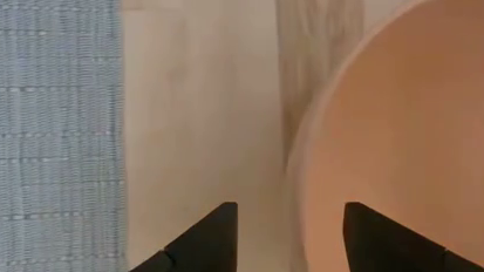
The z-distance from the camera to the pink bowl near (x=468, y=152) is 18.5 centimetres.
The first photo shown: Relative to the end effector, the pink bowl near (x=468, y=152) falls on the right.
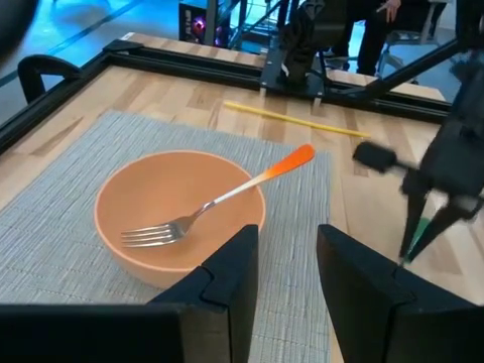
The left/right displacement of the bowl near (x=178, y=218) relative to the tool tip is 9.5 centimetres to the left.
